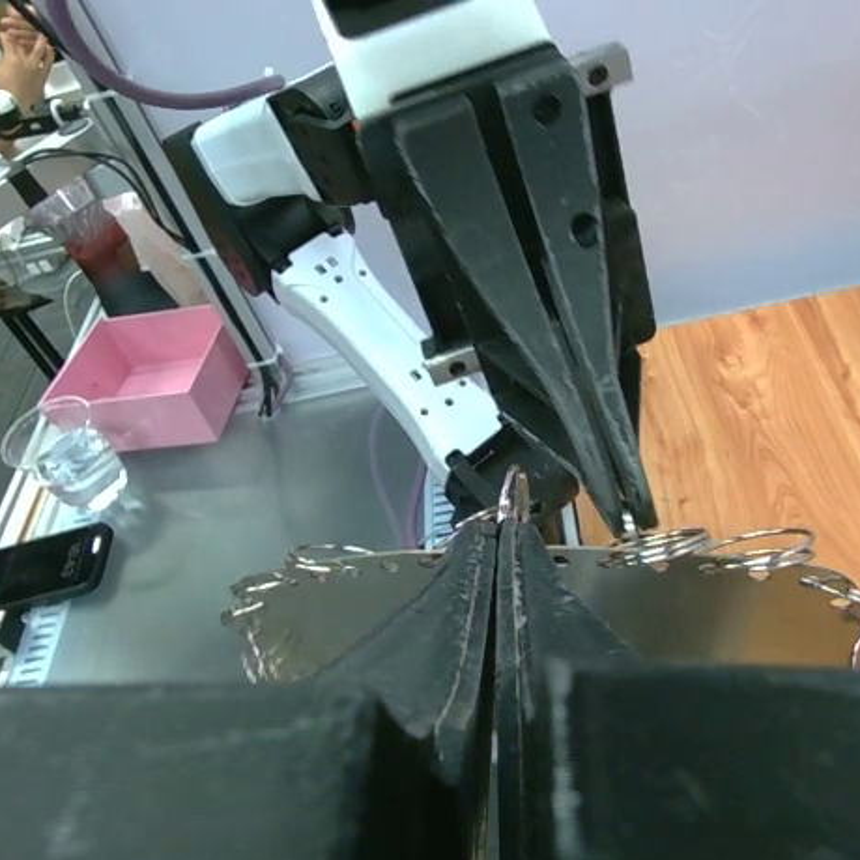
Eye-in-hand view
Does hugging the right side of the frame give more or less clearance from the phone than hugging the left side?
More.
Would rotating the camera to the right push the phone further from the centre of view?
Yes.
